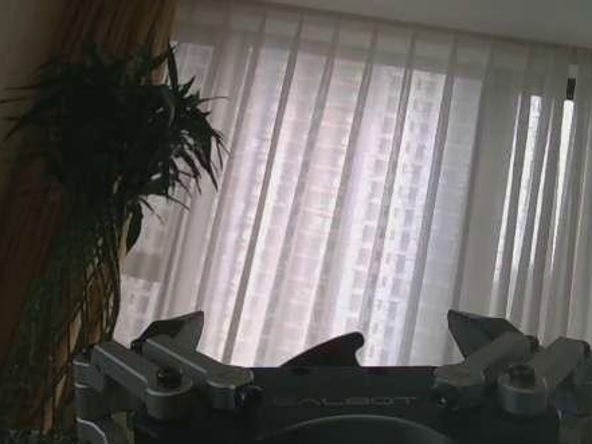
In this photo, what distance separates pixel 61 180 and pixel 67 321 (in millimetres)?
463

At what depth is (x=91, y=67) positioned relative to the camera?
1707mm

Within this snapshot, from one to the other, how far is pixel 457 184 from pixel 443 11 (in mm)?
767

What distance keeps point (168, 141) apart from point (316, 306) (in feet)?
3.40

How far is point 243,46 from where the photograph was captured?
2.62 m

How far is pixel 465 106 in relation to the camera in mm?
2466

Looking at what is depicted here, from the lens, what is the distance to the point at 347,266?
241.0cm

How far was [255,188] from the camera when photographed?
250.9 cm

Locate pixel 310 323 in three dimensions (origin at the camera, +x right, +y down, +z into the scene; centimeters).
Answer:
(6.6, 45.6, 239.0)

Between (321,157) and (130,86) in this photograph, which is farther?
(321,157)

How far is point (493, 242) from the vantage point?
2.37 meters

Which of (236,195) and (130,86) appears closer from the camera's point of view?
(130,86)

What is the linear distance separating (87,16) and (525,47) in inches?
83.66

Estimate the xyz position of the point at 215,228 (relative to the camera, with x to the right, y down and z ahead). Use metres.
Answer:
(-0.381, 0.030, 2.504)

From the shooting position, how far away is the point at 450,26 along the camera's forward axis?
2.36m

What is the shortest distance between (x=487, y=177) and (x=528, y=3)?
0.76 m

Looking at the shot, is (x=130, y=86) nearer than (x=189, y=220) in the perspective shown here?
Yes

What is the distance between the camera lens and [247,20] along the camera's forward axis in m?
2.63

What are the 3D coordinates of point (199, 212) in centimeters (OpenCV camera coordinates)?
(-46.2, -4.6, 252.7)

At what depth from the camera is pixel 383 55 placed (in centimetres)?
253.3

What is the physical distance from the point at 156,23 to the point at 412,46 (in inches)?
49.33
